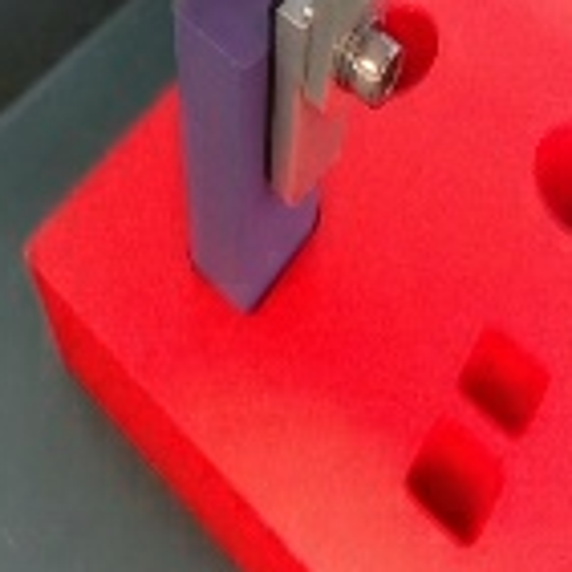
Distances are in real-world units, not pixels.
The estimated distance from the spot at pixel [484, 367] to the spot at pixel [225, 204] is 3.3 inches.
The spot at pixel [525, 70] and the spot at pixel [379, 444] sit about 4.5 inches from each other.
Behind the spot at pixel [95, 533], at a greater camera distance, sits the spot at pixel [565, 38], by 1.2 inches.
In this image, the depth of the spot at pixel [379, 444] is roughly 6.2 inches.
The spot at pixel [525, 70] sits 8.4 inches from the camera.
